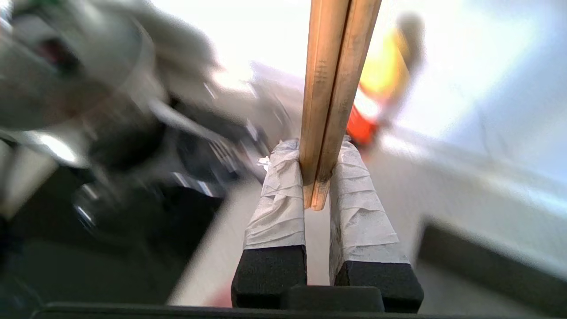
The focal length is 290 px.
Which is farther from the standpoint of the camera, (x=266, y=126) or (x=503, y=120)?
(x=266, y=126)

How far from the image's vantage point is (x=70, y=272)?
0.43 m

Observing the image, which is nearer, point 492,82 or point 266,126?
point 492,82

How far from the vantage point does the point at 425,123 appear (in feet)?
1.59

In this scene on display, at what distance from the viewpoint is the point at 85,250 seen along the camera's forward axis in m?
0.44

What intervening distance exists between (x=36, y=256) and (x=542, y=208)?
81.9 cm

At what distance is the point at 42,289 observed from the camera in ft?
1.35

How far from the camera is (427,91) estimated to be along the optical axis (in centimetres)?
43.8

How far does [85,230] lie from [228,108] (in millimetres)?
326

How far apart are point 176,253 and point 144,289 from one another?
6.5cm

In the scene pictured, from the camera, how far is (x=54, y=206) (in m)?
0.48

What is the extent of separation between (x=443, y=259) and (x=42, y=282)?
59.7 centimetres

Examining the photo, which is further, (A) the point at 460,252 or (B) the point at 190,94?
(B) the point at 190,94

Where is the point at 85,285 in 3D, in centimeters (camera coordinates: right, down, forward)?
(-29.3, 18.1, 41.8)

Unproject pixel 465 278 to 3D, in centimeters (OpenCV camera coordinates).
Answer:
(26.9, 17.1, 42.5)

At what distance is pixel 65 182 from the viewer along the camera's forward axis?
1.650ft

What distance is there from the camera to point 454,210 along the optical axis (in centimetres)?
47.6

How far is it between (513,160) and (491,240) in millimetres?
134

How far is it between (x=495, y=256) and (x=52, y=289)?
660mm

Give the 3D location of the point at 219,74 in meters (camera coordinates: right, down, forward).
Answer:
(-0.137, -0.188, 0.610)

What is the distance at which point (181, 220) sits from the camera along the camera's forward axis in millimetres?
473
